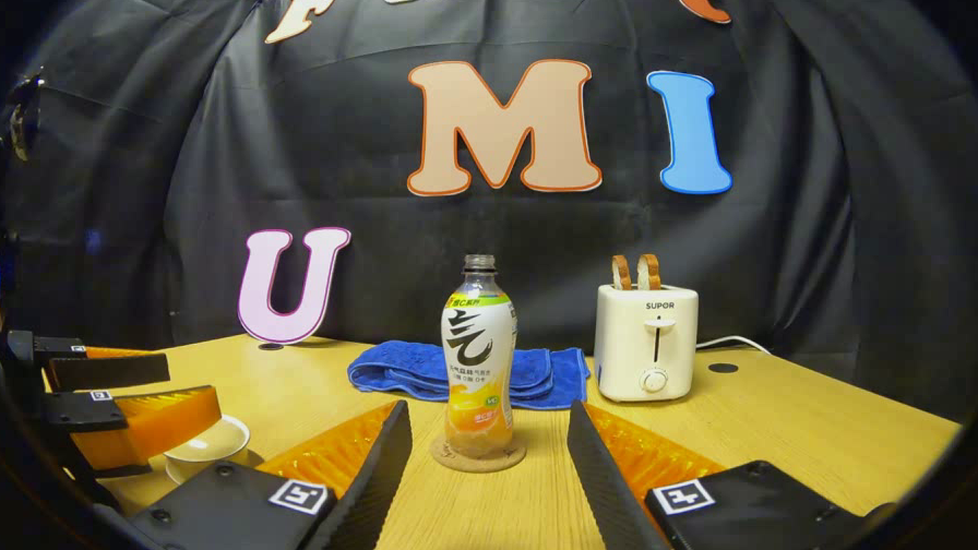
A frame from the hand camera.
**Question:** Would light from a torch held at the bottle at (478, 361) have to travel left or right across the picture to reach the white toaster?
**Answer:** right

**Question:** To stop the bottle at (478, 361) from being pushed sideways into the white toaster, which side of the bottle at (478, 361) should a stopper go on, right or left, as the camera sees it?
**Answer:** right

